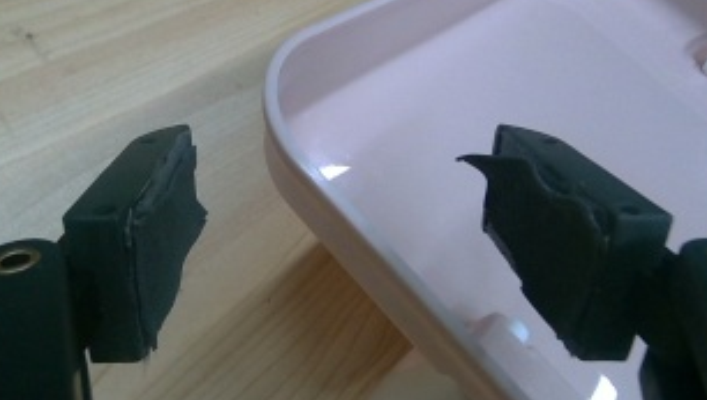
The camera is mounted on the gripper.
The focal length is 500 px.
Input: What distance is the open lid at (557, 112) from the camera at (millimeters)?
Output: 192 millimeters
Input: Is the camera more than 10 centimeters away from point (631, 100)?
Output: yes
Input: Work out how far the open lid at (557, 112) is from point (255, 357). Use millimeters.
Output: 143 millimeters
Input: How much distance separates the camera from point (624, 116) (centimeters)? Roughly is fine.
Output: 20 centimeters
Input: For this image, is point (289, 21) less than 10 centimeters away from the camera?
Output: no
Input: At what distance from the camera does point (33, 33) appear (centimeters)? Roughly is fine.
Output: 19 centimeters
